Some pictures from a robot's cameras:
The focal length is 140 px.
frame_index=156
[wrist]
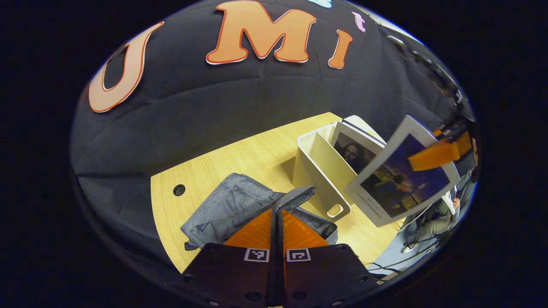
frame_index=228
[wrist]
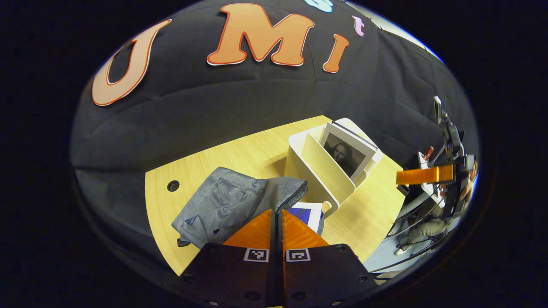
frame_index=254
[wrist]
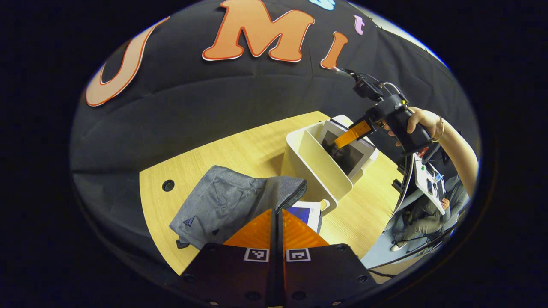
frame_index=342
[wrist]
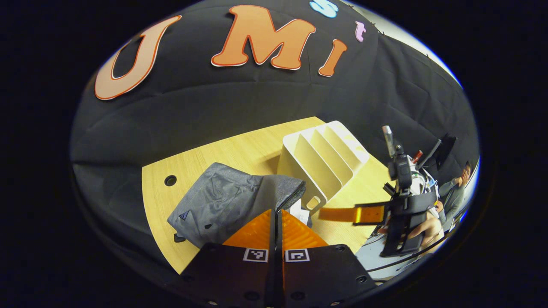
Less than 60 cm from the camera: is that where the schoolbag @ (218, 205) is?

yes

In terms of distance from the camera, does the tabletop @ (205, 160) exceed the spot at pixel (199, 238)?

yes

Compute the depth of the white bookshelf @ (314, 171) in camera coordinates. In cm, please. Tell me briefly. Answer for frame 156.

About 32.2 cm.

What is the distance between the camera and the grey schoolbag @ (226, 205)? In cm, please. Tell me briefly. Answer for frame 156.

The depth is 37.6 cm.

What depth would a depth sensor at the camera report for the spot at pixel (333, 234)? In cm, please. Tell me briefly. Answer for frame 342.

I'd estimate 36.8 cm.

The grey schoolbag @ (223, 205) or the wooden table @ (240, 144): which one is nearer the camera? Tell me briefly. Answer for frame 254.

The grey schoolbag is in front.

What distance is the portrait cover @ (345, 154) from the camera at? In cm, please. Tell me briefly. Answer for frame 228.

Close to 36.7 cm.

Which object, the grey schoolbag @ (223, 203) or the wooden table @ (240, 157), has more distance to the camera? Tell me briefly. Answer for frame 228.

The more distant is the wooden table.

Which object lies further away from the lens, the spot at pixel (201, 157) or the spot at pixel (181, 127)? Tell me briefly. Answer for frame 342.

The spot at pixel (201, 157) is more distant.

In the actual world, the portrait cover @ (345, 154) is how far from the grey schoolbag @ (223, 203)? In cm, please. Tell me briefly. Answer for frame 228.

Roughly 40.4 cm.

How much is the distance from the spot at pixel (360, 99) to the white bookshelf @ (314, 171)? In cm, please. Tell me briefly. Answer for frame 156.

Straight line: 101.2 cm.

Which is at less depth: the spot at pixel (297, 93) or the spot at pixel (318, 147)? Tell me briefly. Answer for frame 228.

That's the spot at pixel (318, 147).

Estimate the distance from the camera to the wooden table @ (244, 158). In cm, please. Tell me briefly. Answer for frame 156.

53.9 cm or so.

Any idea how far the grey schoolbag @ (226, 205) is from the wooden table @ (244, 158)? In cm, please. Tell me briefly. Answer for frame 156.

About 23.0 cm, straight-line.

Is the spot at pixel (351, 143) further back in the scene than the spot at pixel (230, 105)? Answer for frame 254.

no

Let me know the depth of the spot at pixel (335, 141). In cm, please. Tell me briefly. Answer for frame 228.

Estimated at 38.0 cm.

